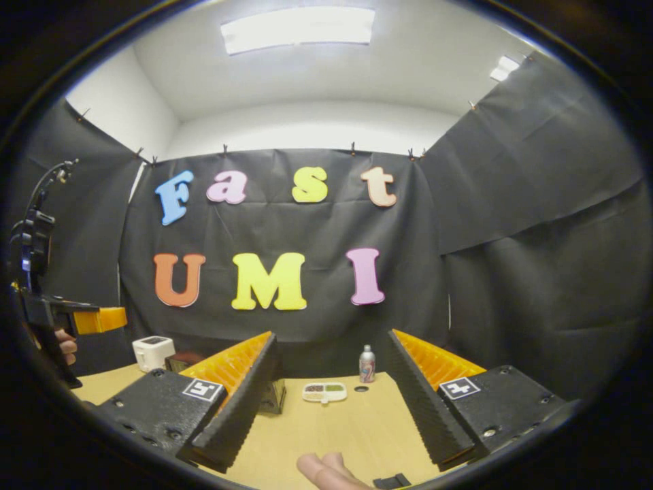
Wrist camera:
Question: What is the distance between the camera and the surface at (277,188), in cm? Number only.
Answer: 112.8

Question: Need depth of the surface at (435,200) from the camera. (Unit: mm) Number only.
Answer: 1158

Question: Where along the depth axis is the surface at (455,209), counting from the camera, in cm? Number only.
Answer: 98.7

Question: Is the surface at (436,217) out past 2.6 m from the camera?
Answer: no

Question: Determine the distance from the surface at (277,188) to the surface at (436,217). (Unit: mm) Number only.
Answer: 916

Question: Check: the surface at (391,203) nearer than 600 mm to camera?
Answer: no

